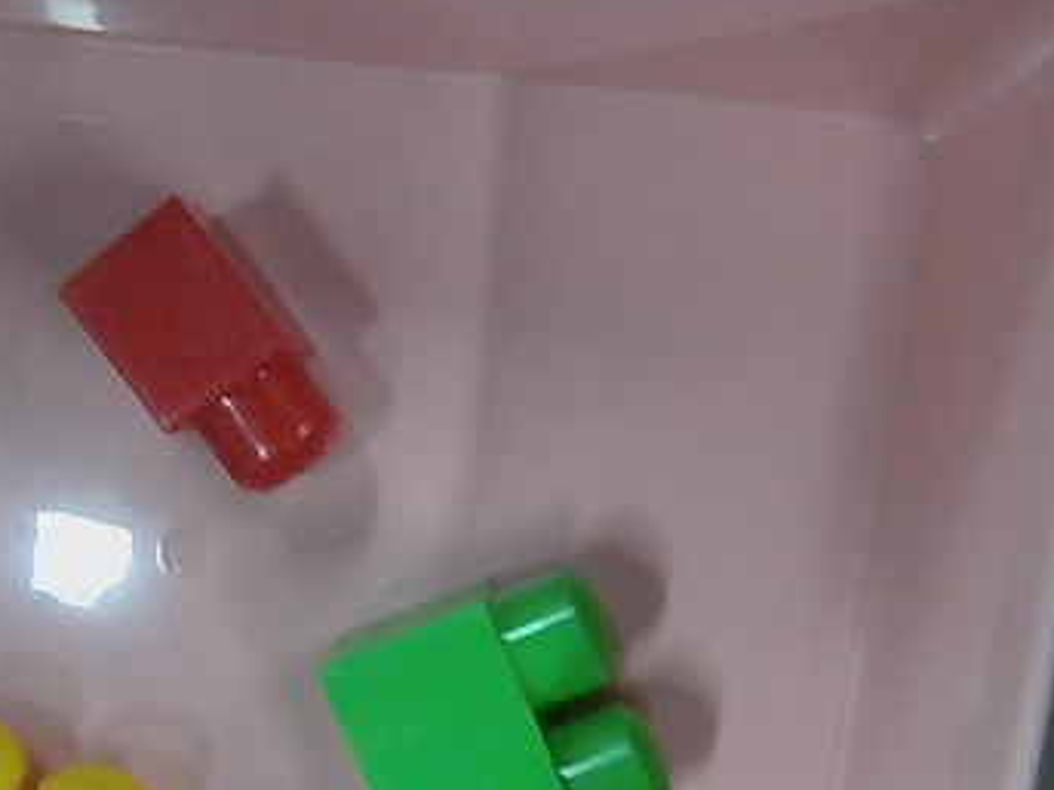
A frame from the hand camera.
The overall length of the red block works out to 5.9 cm.
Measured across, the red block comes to 3.5 cm.
